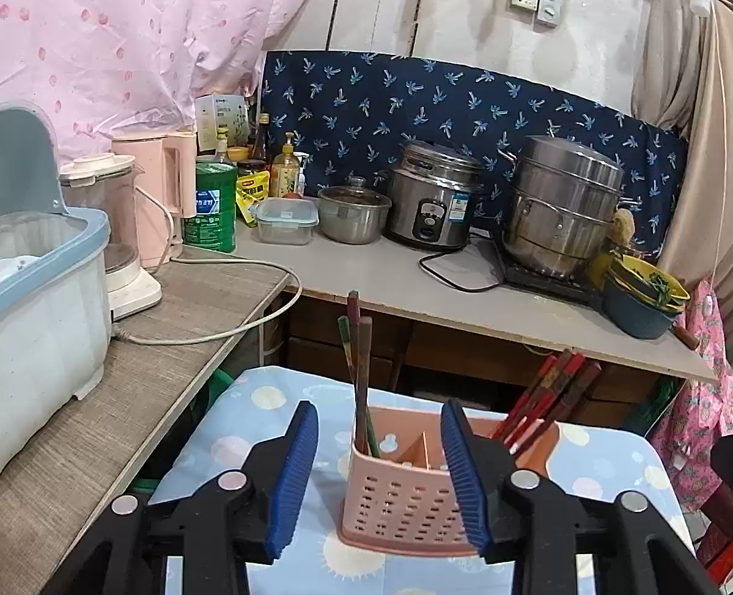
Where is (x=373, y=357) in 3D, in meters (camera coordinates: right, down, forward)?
(0.016, 0.142, 0.881)

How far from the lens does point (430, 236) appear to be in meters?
0.928

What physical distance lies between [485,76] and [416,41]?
27.6 centimetres

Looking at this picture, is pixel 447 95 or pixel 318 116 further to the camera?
pixel 318 116

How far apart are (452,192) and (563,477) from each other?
2.267 ft

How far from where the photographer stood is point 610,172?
2.303 feet

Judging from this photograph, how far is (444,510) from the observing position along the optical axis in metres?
0.271

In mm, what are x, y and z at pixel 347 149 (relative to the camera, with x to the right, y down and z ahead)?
(-64, -486, 1172)

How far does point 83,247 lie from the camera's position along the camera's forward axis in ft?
0.867

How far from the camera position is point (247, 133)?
1121mm

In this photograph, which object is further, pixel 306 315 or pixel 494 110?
pixel 494 110

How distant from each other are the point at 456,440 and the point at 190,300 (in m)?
0.541

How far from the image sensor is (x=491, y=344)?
30.83 inches

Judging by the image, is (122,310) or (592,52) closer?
(122,310)

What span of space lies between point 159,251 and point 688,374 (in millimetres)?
1163

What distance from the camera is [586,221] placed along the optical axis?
0.748 metres

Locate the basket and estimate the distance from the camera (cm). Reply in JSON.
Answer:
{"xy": [408, 501], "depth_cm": 26.9}

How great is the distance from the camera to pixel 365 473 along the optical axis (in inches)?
10.30
